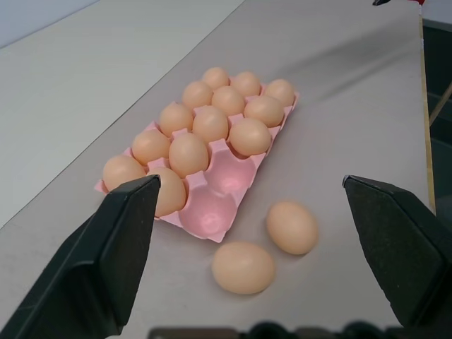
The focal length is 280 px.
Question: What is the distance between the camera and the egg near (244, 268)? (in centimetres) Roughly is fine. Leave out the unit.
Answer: 20

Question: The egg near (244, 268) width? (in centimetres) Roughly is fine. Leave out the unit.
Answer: 5

